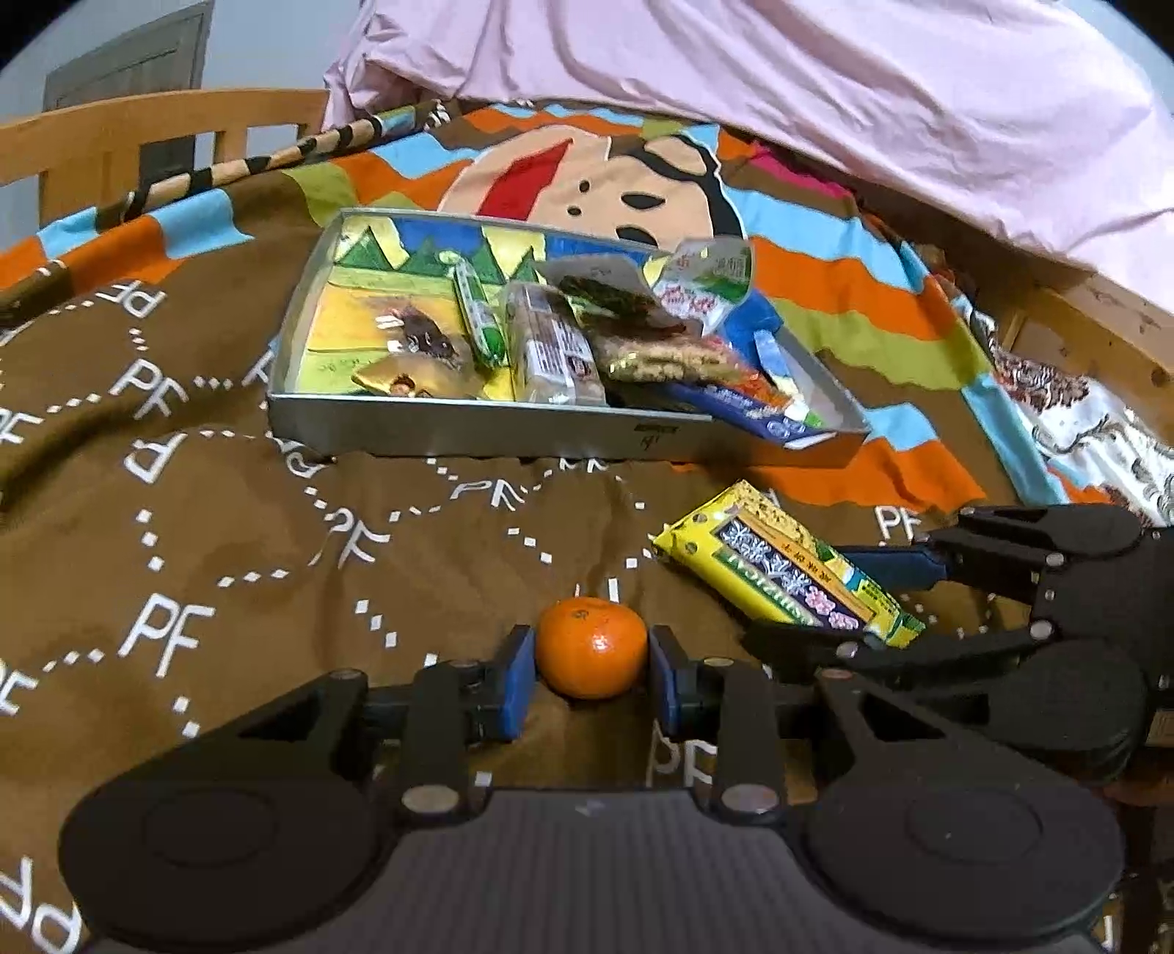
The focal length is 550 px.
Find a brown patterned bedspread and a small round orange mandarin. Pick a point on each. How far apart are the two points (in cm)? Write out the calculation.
Brown patterned bedspread: pixel (221, 558), depth ≈ 15.3 cm
Small round orange mandarin: pixel (591, 646), depth ≈ 14.0 cm
Gap in the image plane ≈ 12.6 cm
Depth gap = 15.3 - 14.0 = 1.3 cm
Total distance = √(gap in the image plane² + depth gap²) = √(12.6² + 1.3²) = 12.7 cm
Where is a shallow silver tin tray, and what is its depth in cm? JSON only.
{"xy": [470, 441], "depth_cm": 25.0}
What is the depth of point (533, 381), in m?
0.26
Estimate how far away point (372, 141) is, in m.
0.52
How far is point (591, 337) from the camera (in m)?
0.31
